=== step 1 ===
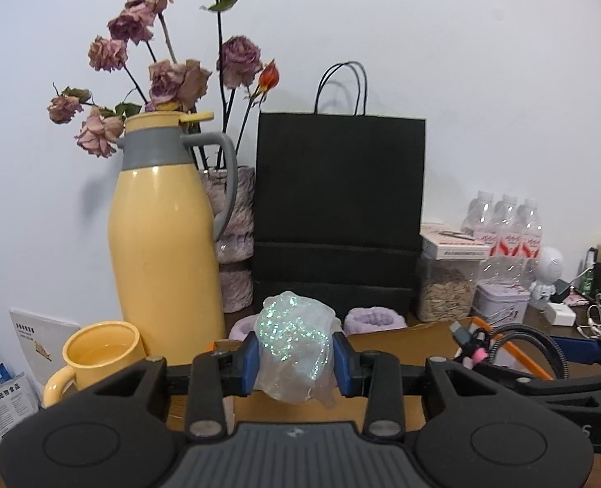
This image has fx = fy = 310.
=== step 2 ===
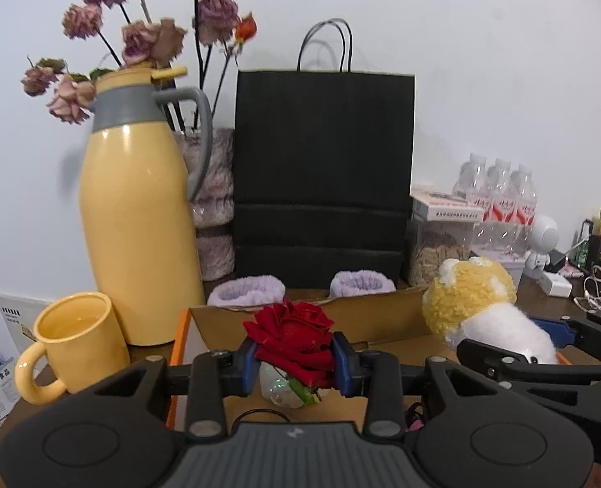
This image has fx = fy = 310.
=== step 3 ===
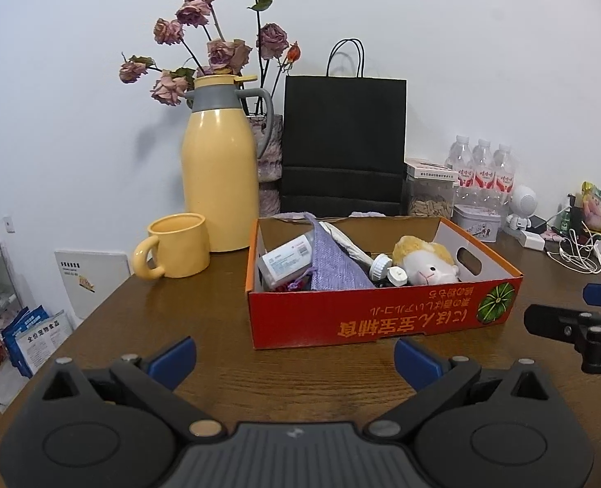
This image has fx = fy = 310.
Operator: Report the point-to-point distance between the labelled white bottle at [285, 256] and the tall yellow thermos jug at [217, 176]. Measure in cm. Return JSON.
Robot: {"value_cm": 22}
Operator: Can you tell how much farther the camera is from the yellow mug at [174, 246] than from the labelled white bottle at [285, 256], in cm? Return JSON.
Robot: {"value_cm": 7}
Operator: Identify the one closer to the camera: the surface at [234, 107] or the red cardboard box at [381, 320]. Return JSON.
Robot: {"value": "red cardboard box at [381, 320]"}
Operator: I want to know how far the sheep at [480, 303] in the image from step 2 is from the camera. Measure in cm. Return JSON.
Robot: {"value_cm": 17}
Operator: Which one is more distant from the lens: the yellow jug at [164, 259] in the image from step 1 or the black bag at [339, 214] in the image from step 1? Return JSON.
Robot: {"value": "black bag"}
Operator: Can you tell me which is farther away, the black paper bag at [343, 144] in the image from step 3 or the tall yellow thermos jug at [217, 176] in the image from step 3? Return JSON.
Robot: {"value": "black paper bag"}
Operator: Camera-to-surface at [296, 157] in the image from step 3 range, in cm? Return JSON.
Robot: {"value_cm": 63}
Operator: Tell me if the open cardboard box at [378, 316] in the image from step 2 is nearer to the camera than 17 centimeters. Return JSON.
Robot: {"value": false}
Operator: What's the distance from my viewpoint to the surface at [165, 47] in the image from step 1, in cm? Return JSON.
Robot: {"value_cm": 48}
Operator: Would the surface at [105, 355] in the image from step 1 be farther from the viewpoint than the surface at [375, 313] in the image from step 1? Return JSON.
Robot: {"value": false}
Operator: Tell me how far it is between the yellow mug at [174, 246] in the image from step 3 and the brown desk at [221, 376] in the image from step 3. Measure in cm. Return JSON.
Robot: {"value_cm": 23}
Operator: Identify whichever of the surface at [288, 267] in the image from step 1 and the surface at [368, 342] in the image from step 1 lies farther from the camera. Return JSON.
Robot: {"value": "surface at [288, 267] in the image from step 1"}
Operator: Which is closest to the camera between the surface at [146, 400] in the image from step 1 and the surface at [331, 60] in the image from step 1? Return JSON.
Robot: {"value": "surface at [146, 400] in the image from step 1"}
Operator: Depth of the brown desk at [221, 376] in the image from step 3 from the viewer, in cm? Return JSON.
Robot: {"value_cm": 26}
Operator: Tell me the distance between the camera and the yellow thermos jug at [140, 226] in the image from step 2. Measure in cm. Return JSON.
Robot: {"value_cm": 28}
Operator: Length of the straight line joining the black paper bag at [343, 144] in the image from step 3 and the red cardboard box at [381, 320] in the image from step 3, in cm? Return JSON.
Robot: {"value_cm": 42}
